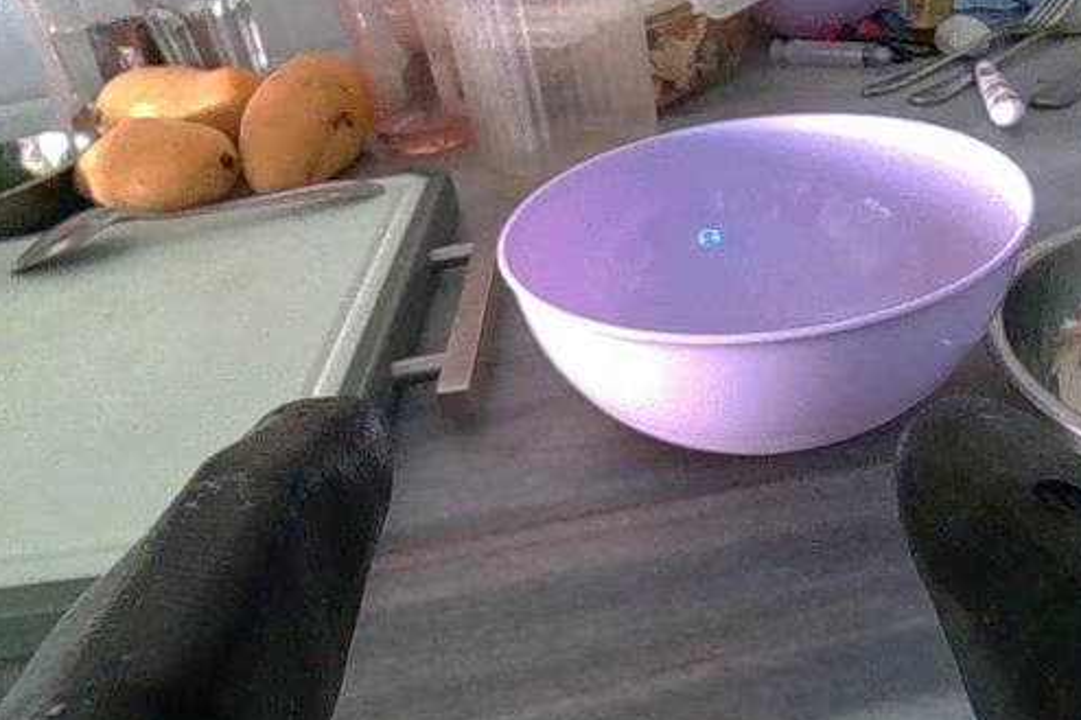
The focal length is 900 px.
- camera-to-lilac bowl near (x=756, y=283) distance (cm): 28.3
- the lilac bowl near (x=756, y=283) measured width (cm): 11.2
